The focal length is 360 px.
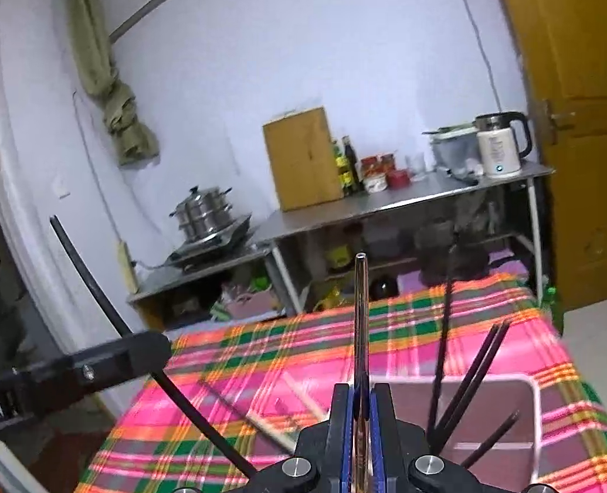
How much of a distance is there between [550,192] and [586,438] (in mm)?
1290

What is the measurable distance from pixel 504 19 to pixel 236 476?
1.958 metres

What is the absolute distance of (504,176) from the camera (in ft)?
3.685

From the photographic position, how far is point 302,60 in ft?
5.065

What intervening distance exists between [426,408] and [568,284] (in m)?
1.508

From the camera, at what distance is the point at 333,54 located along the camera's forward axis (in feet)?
4.961

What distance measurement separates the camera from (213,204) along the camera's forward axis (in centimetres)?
152.5

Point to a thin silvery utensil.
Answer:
[361,315]

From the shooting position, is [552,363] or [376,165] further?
[376,165]

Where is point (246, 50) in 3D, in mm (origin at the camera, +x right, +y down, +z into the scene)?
(-306, -958, 1565)

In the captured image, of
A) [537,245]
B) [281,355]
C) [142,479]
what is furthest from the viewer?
[537,245]

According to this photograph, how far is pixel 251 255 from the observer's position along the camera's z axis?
1.358 meters

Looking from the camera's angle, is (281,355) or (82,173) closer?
(281,355)

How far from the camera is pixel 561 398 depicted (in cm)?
28.6

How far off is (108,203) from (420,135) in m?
1.461

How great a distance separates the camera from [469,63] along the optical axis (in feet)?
4.614

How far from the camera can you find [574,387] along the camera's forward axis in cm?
28.8

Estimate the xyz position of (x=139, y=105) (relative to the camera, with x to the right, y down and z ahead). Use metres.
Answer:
(-0.894, -0.777, 1.703)
